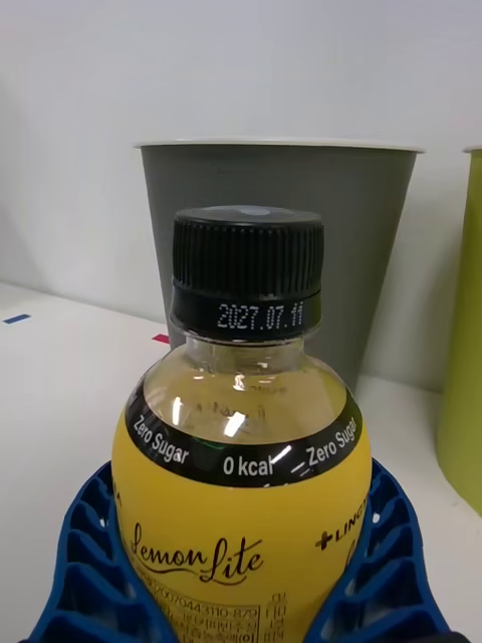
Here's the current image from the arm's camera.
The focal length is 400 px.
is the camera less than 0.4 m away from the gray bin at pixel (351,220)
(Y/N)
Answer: Y
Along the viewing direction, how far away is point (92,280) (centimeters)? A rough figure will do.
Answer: 62 cm
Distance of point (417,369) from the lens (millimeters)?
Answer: 419 mm
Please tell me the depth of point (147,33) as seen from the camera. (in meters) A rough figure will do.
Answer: 0.42 m
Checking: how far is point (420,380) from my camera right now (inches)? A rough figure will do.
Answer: 17 in
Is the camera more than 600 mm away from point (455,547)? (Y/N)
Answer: N
